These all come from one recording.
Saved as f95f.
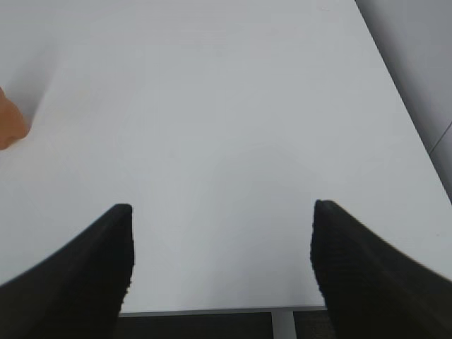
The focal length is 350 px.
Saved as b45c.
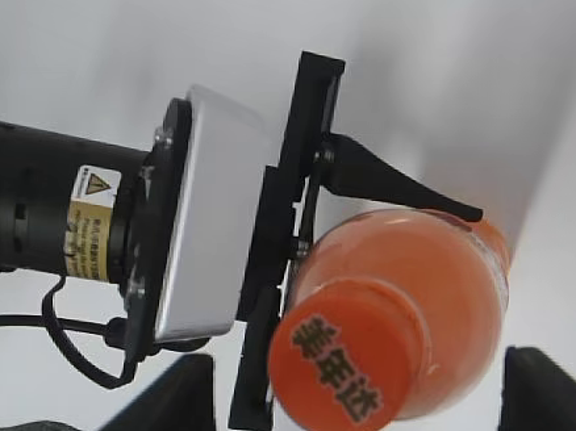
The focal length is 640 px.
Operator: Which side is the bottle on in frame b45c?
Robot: right
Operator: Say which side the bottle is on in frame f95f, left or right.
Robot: left
